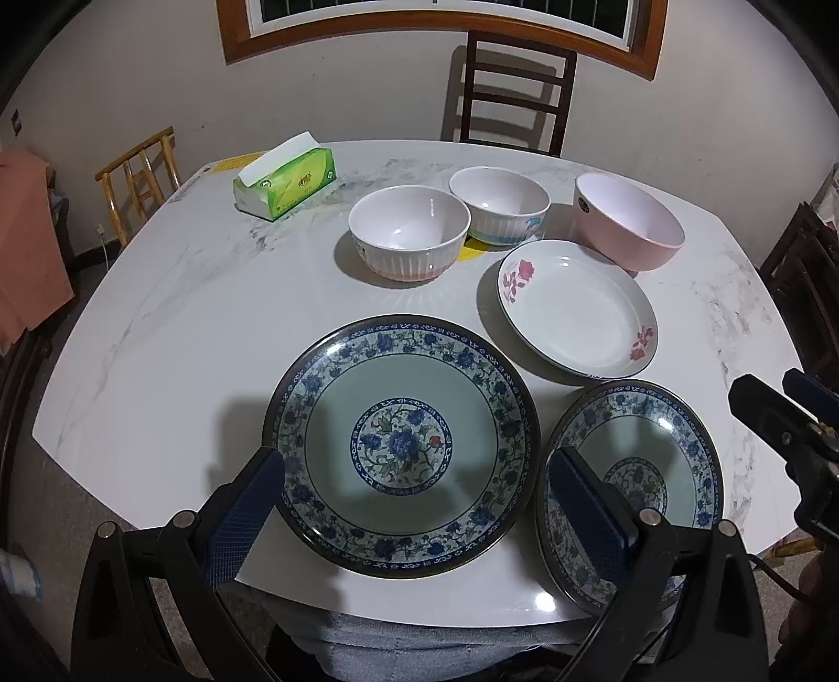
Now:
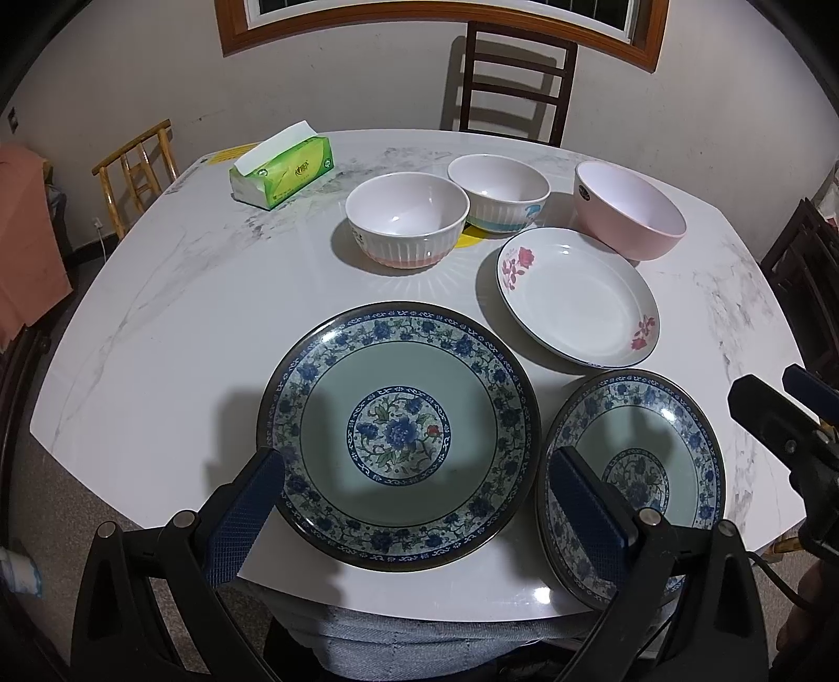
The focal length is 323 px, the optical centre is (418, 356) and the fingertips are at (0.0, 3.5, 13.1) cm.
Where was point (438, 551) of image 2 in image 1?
[440, 558]
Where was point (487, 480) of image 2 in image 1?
[488, 489]
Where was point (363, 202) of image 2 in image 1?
[366, 216]
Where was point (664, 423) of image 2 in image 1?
[662, 432]
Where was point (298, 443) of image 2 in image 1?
[303, 453]
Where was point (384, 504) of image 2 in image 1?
[387, 513]
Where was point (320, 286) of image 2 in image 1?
[322, 298]
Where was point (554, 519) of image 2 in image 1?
[553, 527]
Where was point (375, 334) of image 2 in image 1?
[378, 347]
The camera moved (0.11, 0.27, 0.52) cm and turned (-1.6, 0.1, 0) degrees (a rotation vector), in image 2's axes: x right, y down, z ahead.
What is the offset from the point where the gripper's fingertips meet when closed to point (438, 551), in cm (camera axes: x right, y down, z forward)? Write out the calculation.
In image 1: (440, 558)
Lens distortion: too large to triangulate
Depth by eye: about 16.9 cm
Right of the camera: about 1.2 cm
Down from the camera: about 11.7 cm
From the fingertips = (right, down, depth) - fingertips = (1.2, 11.7, 16.9) - (0.0, 3.5, 13.1) = (1.2, 8.2, 3.8) cm
Between the fingers? no
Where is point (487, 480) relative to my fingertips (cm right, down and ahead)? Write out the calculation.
In image 1: (488, 489)
Lens distortion: small
Corrected for the turn = (488, 489) rotated by (1.6, -0.1, 0) degrees = (487, 479)
Parallax in y = 479 - 480 = -1 px, too small to triangulate
Depth by eye: about 19.9 cm
Right of the camera: about 4.6 cm
Down from the camera: about 8.2 cm
From the fingertips = (right, down, depth) - fingertips = (4.6, 8.2, 19.9) - (0.0, 3.5, 13.1) = (4.6, 4.7, 6.8) cm
Between the fingers? no
